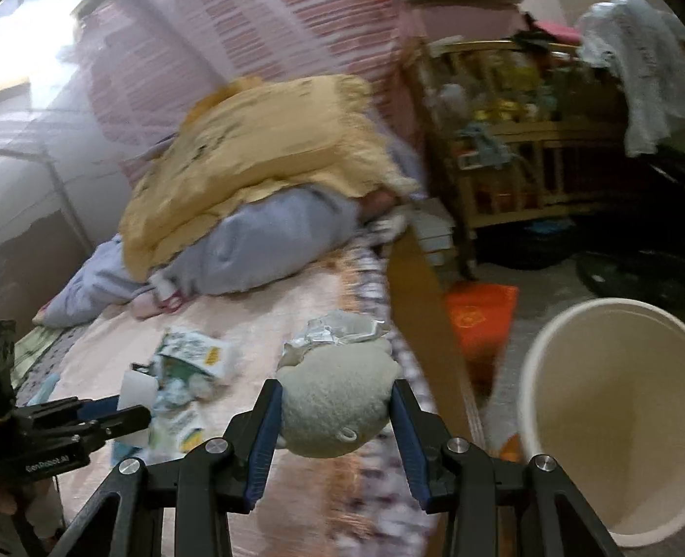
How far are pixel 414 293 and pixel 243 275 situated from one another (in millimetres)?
269

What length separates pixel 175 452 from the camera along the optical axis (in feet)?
0.77

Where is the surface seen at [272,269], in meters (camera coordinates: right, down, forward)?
(-0.112, -0.015, 0.481)

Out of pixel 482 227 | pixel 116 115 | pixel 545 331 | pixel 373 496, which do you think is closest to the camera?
pixel 373 496

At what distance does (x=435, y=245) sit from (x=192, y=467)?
112.5 cm

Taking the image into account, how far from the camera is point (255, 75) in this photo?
62.7 cm

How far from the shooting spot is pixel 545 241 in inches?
35.77

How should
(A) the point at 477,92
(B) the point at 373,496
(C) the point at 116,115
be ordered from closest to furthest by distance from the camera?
(B) the point at 373,496
(C) the point at 116,115
(A) the point at 477,92

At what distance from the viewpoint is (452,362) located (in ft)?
0.90

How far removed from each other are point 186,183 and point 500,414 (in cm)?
88.5

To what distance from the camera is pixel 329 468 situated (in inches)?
8.05

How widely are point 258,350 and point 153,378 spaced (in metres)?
0.21

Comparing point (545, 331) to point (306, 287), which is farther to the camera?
point (306, 287)

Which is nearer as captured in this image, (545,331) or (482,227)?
(545,331)

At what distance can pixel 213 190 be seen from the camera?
1.637 ft

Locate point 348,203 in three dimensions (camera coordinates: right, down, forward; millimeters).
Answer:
(10, -114, 451)

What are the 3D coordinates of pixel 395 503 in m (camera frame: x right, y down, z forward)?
(0.039, 0.155, 0.166)

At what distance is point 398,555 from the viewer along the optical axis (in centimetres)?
13.0

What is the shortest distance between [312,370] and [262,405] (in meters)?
0.03

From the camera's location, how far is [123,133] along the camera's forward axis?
22.15 inches

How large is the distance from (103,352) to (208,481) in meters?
0.83

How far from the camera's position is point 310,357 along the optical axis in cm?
12.8

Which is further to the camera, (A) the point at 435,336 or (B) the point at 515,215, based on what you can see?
(B) the point at 515,215
